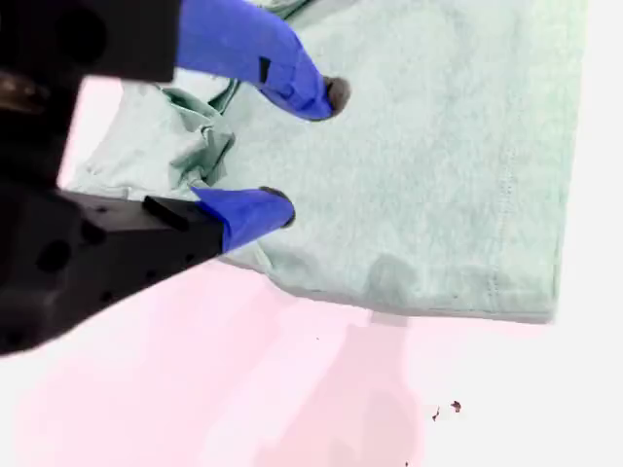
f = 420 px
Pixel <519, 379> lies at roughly 122 mm from the camera.
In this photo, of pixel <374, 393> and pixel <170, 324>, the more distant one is pixel <170, 324>.
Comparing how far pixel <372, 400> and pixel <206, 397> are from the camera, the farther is pixel <206, 397>.
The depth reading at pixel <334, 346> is 158 mm.
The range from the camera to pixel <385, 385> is 141 mm.
